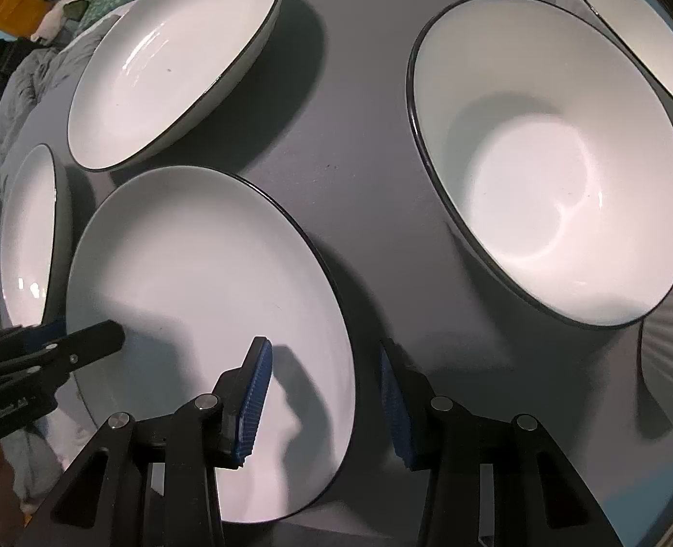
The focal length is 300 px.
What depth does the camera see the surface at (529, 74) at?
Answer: 9.3 cm
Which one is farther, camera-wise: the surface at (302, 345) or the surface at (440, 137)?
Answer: the surface at (302, 345)
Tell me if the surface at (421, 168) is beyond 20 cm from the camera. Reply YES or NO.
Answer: NO
